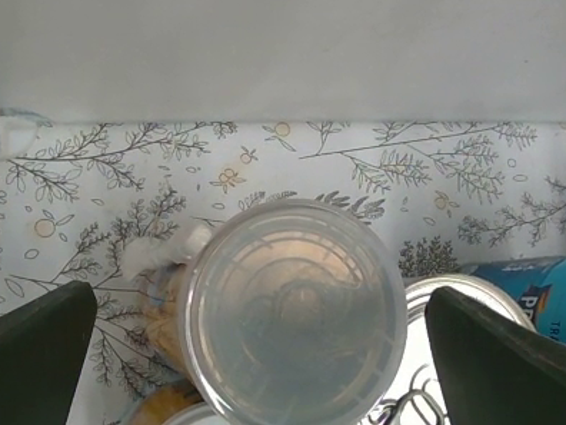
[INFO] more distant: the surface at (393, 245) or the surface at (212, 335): the surface at (393, 245)
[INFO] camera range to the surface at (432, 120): 0.343 m
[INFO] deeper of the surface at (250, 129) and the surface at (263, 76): the surface at (250, 129)
